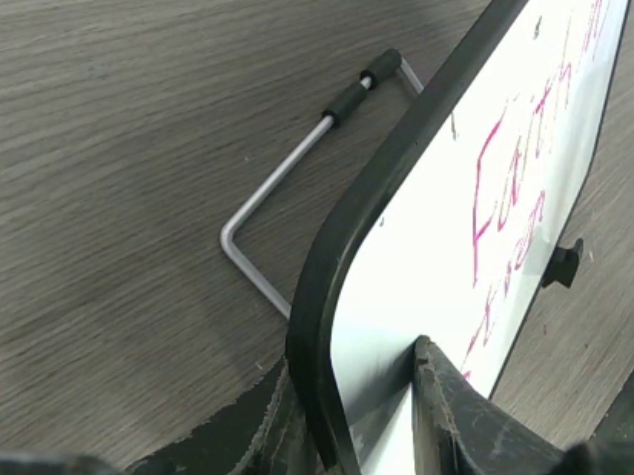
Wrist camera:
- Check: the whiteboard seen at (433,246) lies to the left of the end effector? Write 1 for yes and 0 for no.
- 0
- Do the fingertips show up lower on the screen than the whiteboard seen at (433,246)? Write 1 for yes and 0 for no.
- 1.
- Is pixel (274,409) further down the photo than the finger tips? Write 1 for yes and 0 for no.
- 1.
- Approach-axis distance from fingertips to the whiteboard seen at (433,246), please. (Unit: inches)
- Still 0.4 inches.
